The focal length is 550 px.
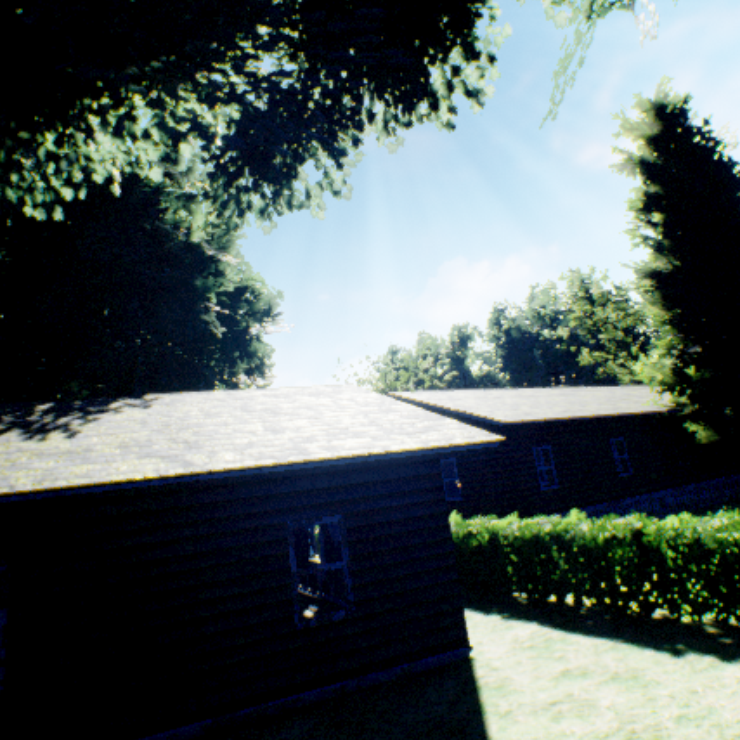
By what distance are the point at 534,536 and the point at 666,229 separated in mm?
18945

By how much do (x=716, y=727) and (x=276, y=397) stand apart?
9.89 metres

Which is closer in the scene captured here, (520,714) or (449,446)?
(520,714)

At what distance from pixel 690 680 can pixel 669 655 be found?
1029 millimetres

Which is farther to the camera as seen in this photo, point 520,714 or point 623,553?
point 623,553

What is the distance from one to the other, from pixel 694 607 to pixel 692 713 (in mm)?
3332

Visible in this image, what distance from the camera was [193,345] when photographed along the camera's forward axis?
30229 mm

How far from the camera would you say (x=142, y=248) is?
2216cm

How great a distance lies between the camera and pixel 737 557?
977 centimetres

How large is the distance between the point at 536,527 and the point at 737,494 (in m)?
22.4

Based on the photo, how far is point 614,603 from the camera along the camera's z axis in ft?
37.1

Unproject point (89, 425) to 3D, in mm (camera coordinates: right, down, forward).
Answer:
(-5336, 1015, 10482)

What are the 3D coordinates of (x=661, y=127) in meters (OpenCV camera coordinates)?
(14.24, -11.97, 26.62)

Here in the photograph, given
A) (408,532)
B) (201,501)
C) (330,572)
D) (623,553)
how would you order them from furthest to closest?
(330,572) > (623,553) > (408,532) > (201,501)

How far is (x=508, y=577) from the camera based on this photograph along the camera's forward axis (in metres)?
13.9

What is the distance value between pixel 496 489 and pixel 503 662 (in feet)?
35.9

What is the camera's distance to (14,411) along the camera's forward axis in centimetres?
1162

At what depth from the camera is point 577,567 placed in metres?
12.5

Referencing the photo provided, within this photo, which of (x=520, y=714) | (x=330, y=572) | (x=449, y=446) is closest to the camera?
(x=520, y=714)

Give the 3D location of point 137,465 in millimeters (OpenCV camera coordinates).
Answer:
(-3367, 1343, 8071)

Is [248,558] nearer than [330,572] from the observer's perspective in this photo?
Yes

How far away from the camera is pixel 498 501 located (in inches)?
810

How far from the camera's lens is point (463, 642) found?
10381mm
